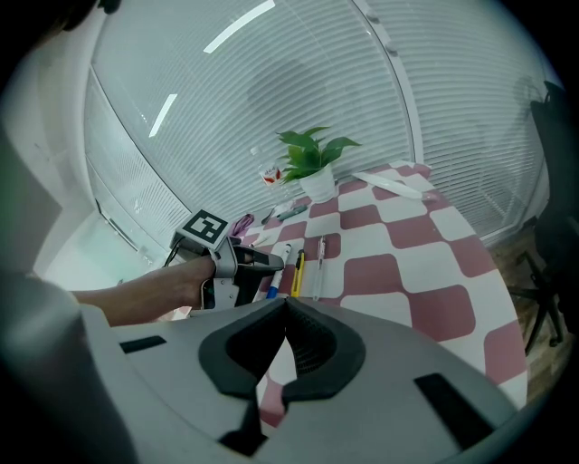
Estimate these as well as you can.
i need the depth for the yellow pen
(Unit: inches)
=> 10.0 inches
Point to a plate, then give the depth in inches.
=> not in this picture
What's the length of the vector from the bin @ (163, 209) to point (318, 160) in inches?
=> not visible
